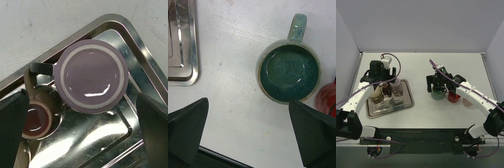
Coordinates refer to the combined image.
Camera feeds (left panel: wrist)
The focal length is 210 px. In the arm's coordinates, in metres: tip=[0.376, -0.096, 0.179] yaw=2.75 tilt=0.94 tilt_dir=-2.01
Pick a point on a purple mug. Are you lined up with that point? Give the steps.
Purple mug: pixel (93, 75)
Spot straight below the gripper: (79, 92)
Offset right in the picture ≈ 0.014 m
Offset up in the picture ≈ 0.018 m
Picture right, in the arm's axes = (cos(yaw), sin(yaw)) = (cos(2.75), sin(2.75)) = (-0.924, 0.382)
Picture up, in the arm's axes = (-sin(yaw), cos(yaw)) = (-0.382, -0.924)
Move = offset right * picture right + offset up * picture up = 0.014 * (-0.924, 0.382) + 0.018 * (-0.382, -0.924) = (-0.020, -0.011) m
New position = tip + move = (0.376, -0.096) + (-0.020, -0.011) = (0.356, -0.107) m
Length of the move = sqrt((-0.020)^2 + (-0.011)^2) = 0.023 m
Lined up (within 0.02 m)? 0.023 >= 0.02, so no
